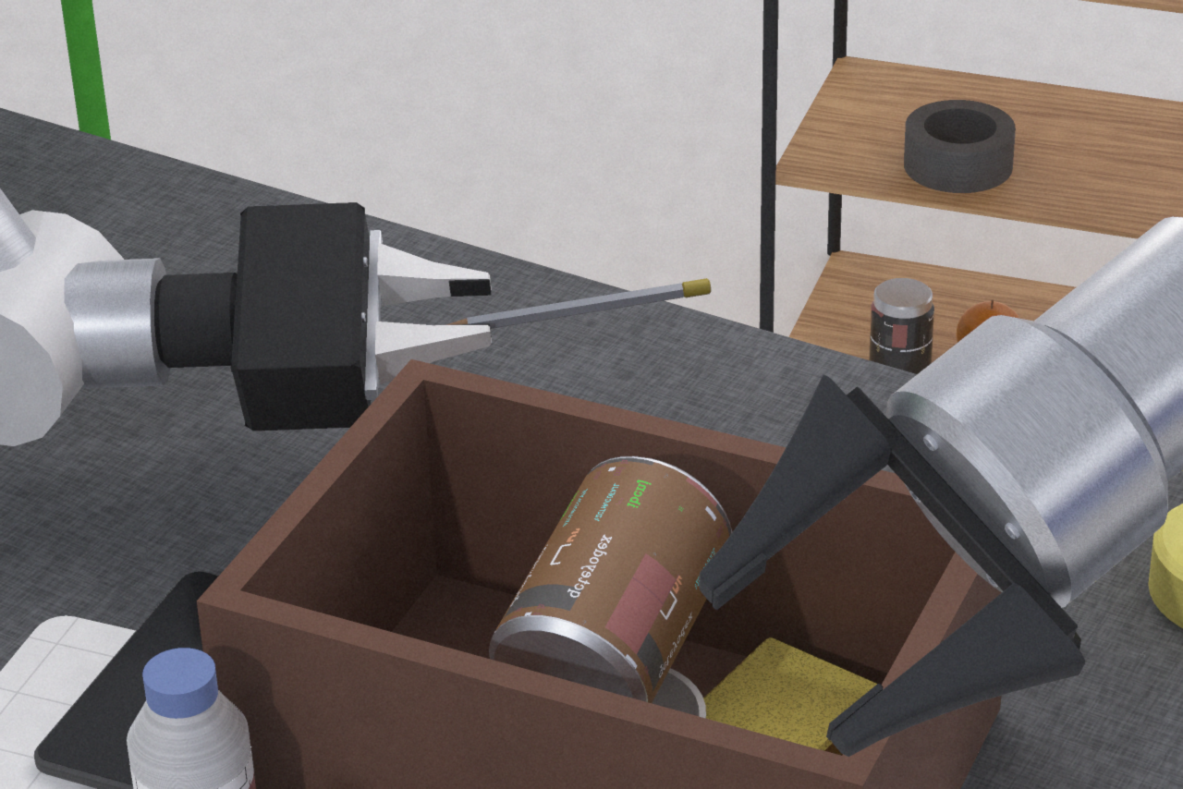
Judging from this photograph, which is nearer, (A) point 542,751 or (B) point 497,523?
(A) point 542,751

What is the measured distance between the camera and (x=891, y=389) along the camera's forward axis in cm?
154.8

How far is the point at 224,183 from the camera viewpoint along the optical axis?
1.748 meters

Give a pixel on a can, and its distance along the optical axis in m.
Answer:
[616,580], 1.216 m

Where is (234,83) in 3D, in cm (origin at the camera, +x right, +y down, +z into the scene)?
(-47.1, -41.0, 375.9)

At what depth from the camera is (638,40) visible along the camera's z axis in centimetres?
383.4

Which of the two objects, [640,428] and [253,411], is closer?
[640,428]

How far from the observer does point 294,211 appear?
1.435m

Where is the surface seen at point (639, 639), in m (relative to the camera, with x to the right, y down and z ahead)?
(0.020, 0.104, 1.207)

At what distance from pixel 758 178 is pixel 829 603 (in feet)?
7.342

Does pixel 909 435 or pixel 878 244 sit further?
pixel 878 244

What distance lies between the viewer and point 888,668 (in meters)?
1.322

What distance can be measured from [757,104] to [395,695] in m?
2.553

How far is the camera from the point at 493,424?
4.409ft

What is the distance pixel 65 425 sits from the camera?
60.55 inches

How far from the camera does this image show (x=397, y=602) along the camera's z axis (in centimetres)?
137.7

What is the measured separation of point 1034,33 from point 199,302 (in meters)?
2.574

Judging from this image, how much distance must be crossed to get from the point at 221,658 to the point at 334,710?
5.5 cm
